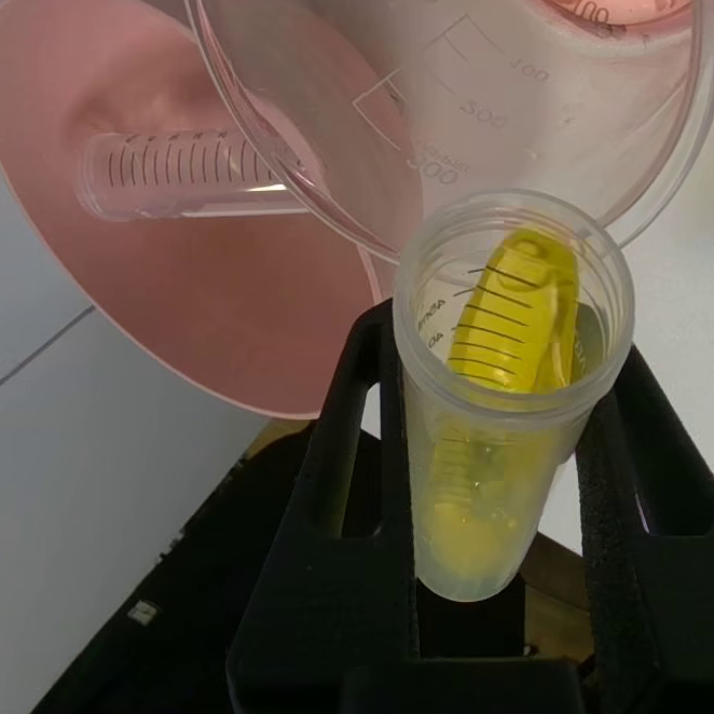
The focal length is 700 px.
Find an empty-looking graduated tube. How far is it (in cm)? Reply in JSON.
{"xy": [188, 172], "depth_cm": 22.7}
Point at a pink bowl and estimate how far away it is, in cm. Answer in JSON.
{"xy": [235, 293], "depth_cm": 28.0}
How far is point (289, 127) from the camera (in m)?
0.125
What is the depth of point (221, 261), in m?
0.281
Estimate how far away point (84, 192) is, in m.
0.247
